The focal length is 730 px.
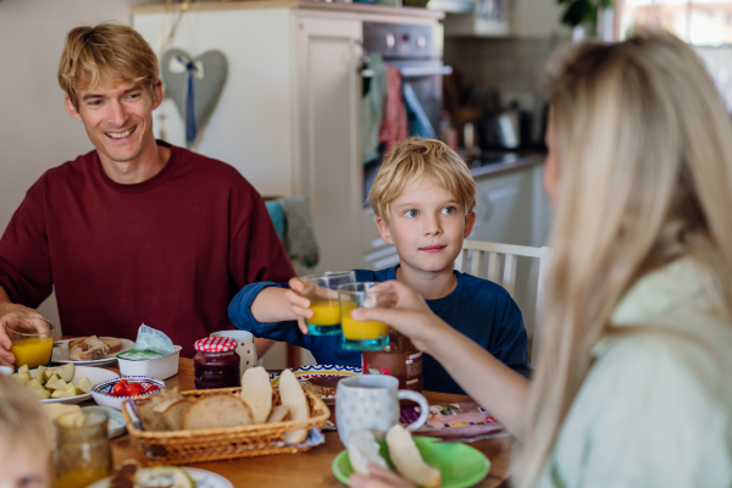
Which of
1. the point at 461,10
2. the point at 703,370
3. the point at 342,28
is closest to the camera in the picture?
the point at 703,370

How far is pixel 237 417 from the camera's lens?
3.40 feet

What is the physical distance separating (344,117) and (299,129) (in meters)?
0.33

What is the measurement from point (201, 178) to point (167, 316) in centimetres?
38

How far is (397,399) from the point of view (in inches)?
39.8

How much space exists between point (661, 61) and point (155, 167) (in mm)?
1482

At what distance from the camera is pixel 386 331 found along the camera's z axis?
1.12 metres

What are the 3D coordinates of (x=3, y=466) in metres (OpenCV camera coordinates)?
(-0.39, 0.24, 0.79)

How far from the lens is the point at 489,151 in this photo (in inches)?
195

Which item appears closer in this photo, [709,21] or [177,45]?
[177,45]

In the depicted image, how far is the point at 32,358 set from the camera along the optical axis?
1.41 meters

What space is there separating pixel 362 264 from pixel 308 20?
1108 mm

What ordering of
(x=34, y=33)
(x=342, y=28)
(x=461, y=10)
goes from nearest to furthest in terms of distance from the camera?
(x=34, y=33) < (x=342, y=28) < (x=461, y=10)

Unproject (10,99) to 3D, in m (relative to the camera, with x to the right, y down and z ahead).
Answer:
(-1.17, -0.48, 2.41)

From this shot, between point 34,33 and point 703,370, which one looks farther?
point 34,33

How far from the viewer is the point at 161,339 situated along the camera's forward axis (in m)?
1.40

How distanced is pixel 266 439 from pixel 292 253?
1.66m

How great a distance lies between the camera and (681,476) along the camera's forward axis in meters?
0.72

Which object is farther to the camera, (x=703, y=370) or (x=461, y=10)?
(x=461, y=10)

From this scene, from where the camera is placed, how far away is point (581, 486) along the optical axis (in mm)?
779

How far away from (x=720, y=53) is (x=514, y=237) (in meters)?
1.84

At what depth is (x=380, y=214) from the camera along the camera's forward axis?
5.42ft

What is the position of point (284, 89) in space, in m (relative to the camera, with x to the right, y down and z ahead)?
(-0.31, -0.59, 2.81)
